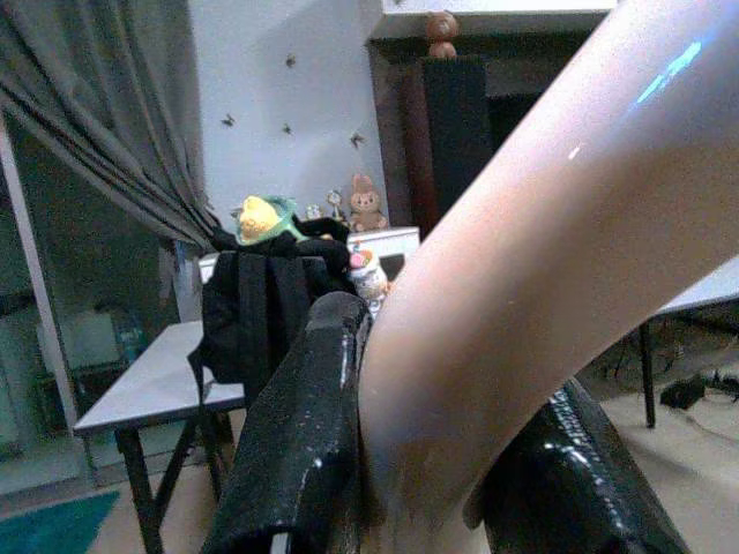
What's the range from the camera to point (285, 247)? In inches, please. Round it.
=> 31 inches.
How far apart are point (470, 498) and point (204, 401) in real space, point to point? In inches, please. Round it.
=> 30 inches.
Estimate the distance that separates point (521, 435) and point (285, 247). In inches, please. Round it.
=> 30 inches.
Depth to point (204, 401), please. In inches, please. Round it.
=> 30 inches.
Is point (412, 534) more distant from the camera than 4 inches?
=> No.
